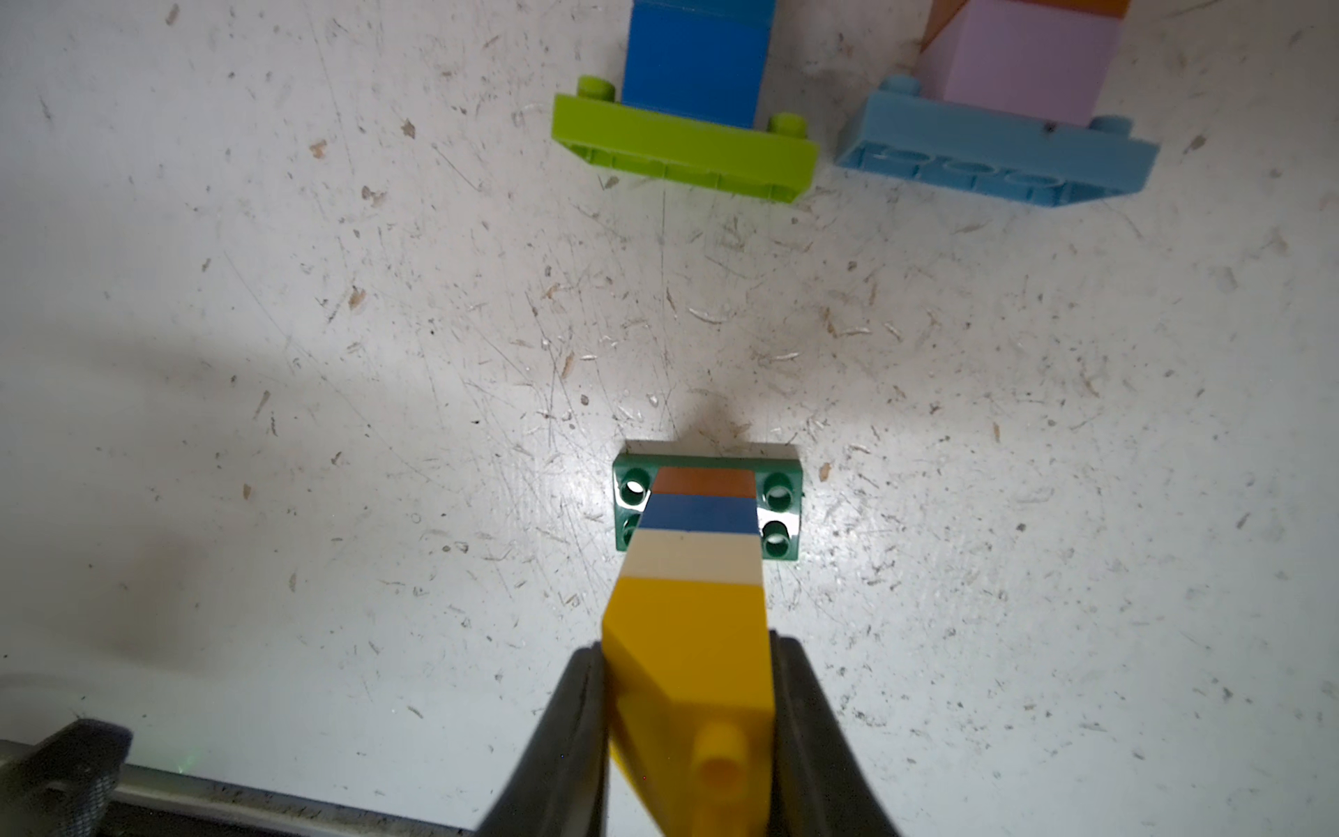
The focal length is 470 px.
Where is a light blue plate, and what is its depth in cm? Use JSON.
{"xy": [996, 162], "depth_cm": 10.6}
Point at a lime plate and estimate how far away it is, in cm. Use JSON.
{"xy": [681, 148], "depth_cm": 11.0}
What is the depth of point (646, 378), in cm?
15.6
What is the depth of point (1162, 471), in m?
0.15
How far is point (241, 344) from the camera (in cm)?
16.3
